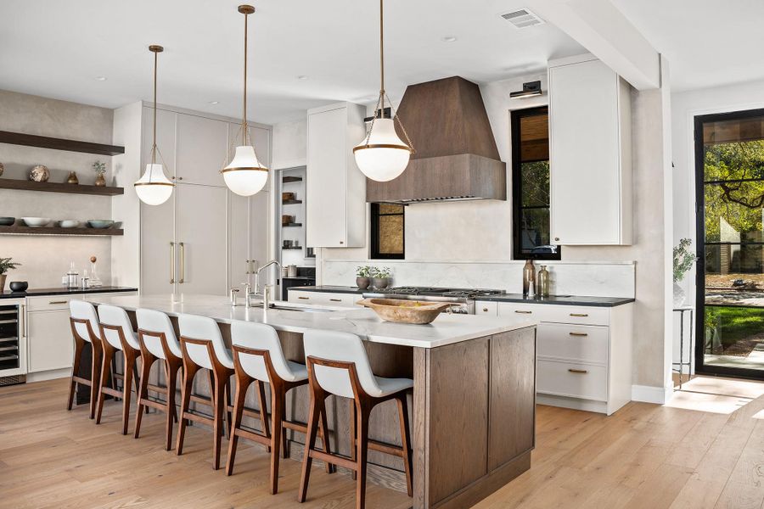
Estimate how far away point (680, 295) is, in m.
5.734
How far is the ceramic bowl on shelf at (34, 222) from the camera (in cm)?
609.0
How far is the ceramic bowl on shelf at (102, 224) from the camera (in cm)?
652.7
